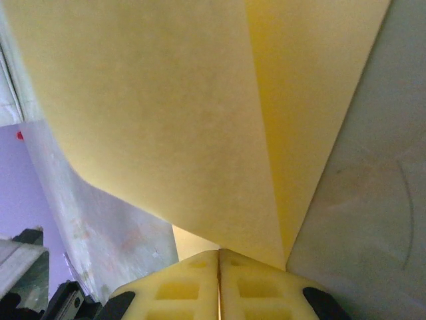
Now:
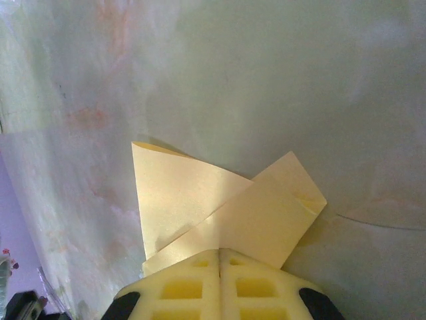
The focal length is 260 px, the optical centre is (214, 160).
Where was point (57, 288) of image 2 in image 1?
[81, 272]
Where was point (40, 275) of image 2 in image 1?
[66, 260]
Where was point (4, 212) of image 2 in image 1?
[31, 200]
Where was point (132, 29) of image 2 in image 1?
out of view
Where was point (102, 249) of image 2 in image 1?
[118, 230]
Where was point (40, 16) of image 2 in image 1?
out of view
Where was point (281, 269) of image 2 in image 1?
moved
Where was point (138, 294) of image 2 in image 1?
on the gripper
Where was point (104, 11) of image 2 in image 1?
out of view
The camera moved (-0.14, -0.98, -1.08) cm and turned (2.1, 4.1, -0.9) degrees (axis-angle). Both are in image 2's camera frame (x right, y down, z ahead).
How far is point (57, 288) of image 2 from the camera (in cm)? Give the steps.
In image 1: (81, 272)
Lens distortion: small
Corrected for the turn = (81, 272) rotated by (-2.1, -4.1, 0.9) degrees = (52, 286)
Shift in x = 52 - 57 = -5 px, too small to triangulate
Depth ≈ 48.1 cm
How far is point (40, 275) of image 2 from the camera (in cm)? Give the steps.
In image 1: (66, 260)
Lens distortion: small
Corrected for the turn = (66, 260) rotated by (-2.1, -4.1, 0.9) degrees = (36, 273)
Shift in x = 36 - 40 = -4 px, too small to triangulate
Depth ≈ 65.3 cm
